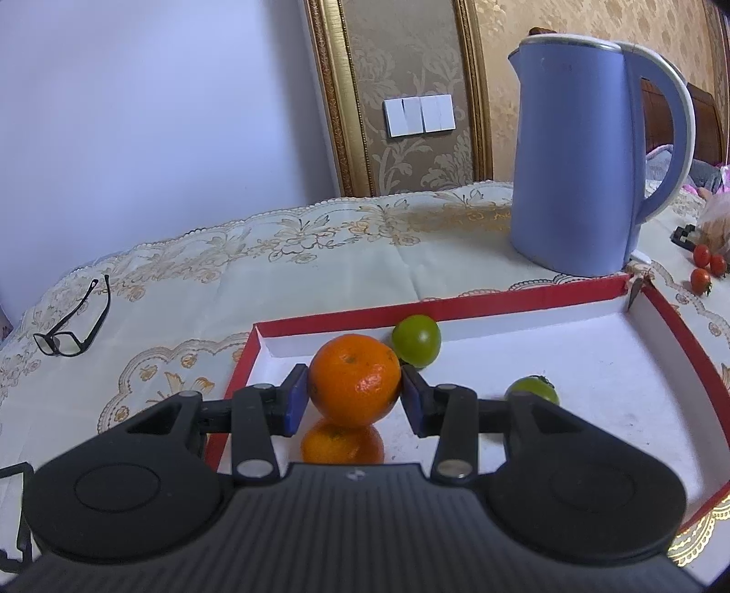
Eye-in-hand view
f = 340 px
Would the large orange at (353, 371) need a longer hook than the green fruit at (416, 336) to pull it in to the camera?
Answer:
no
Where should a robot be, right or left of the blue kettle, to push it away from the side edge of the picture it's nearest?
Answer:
right
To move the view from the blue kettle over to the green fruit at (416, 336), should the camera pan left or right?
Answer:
left
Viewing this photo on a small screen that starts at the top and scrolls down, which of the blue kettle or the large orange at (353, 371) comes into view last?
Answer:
the large orange
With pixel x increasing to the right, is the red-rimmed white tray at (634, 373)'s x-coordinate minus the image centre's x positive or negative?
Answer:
positive
